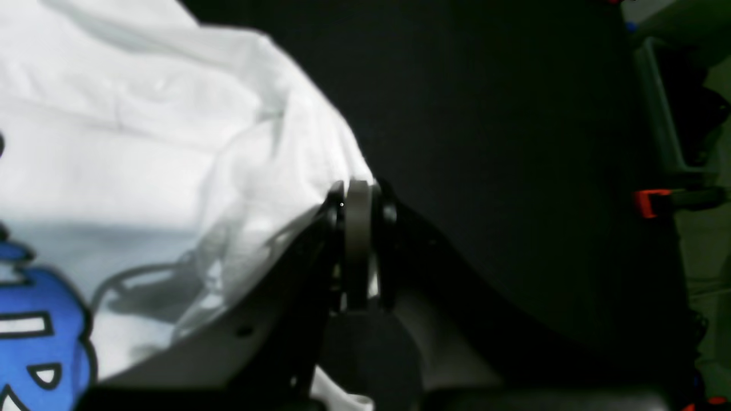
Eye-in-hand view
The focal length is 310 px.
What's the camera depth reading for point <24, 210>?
128 mm.
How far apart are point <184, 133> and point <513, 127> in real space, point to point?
262 mm.
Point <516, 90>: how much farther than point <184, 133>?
136 mm.
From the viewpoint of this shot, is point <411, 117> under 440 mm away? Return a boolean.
True
